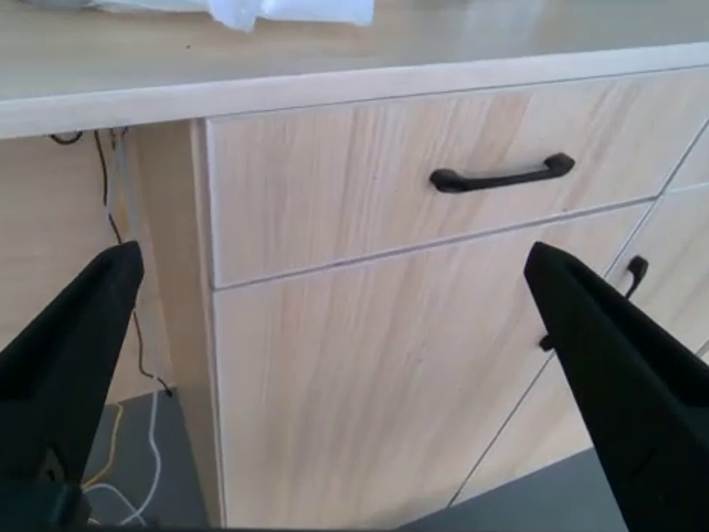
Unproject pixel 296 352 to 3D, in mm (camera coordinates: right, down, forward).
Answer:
(-48, 70, 406)

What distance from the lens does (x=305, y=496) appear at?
657mm

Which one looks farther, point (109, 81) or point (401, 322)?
point (401, 322)

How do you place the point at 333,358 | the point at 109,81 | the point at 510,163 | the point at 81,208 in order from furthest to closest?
the point at 81,208, the point at 333,358, the point at 510,163, the point at 109,81

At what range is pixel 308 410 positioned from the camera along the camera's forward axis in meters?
0.486

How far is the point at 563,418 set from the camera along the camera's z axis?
90.9cm

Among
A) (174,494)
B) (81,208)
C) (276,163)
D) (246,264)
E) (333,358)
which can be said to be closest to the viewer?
(276,163)

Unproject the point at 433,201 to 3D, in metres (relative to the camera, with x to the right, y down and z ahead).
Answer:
(0.053, -0.044, 0.353)

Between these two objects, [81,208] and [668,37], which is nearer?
[668,37]

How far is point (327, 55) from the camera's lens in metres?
0.275

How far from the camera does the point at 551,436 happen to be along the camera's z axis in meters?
0.962

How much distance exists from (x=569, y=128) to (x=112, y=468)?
40.96 inches

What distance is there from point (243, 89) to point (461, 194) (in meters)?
0.180

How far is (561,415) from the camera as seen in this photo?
0.887 metres

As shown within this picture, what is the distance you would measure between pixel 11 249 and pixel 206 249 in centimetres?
64.1

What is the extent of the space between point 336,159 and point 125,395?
0.989m

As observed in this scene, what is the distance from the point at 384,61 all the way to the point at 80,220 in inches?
26.38

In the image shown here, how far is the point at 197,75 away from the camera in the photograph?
23.7 centimetres

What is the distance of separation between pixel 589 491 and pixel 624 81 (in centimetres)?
102.9

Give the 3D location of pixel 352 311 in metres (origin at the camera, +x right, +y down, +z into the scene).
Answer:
(-0.002, 0.036, 0.400)

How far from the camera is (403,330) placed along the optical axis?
453mm

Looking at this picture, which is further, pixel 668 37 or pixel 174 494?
pixel 174 494

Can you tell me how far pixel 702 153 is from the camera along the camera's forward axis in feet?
1.555
